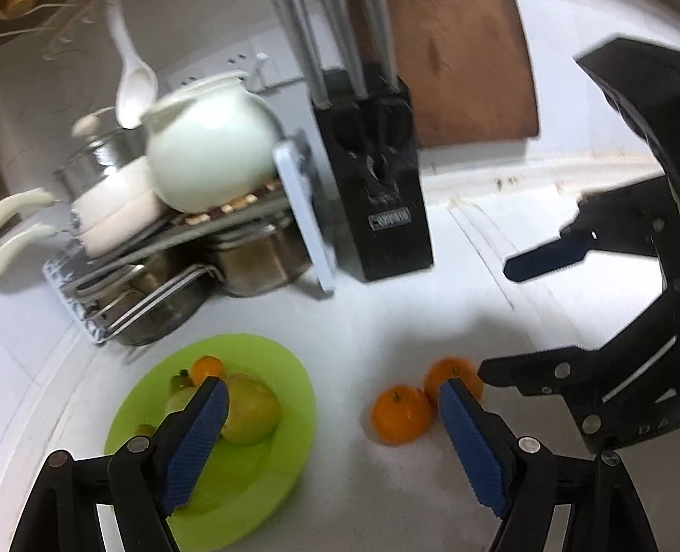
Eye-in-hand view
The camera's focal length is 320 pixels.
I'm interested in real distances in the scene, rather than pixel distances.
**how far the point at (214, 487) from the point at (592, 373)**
About 24.2 cm

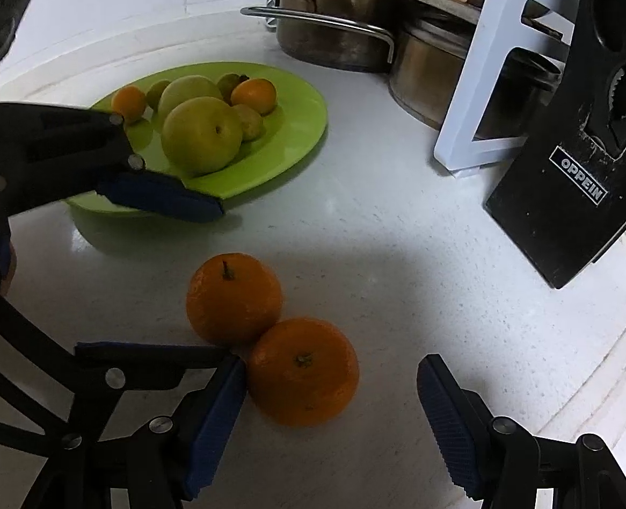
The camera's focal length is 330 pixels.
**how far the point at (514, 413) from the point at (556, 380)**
About 3.9 cm

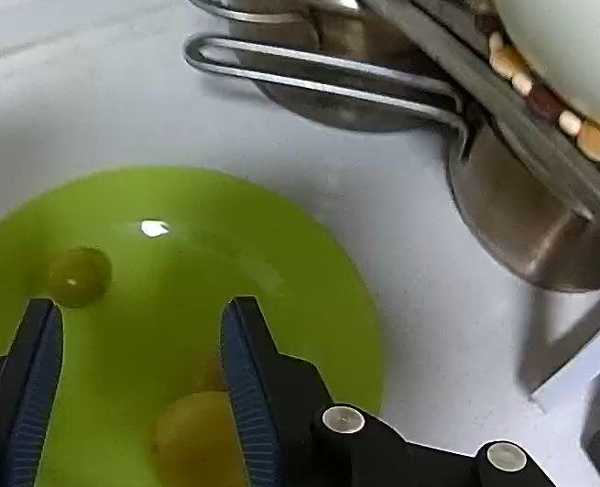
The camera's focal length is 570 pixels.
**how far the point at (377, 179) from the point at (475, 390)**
About 14.4 cm

